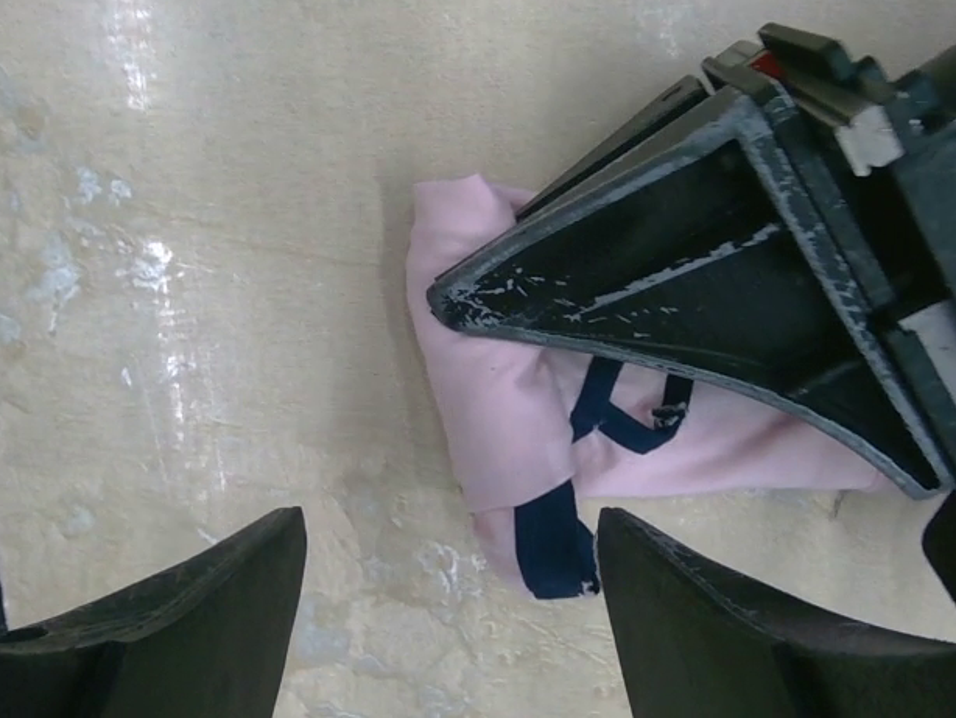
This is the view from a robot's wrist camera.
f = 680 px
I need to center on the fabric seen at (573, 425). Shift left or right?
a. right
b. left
a. right
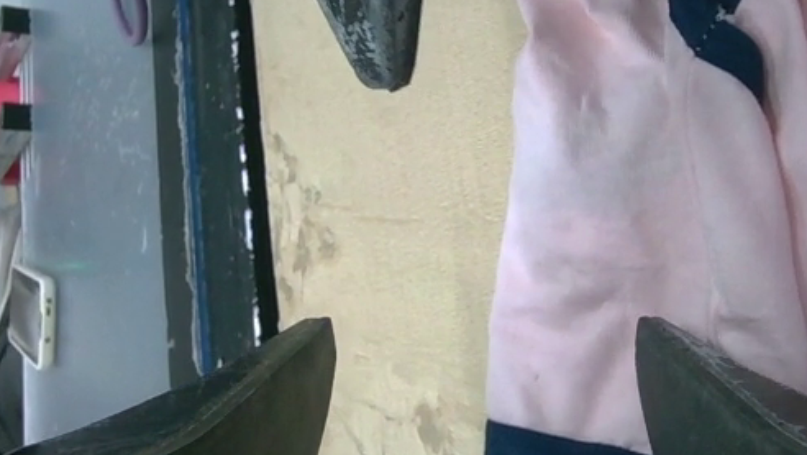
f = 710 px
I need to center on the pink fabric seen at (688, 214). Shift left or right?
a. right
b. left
a. right
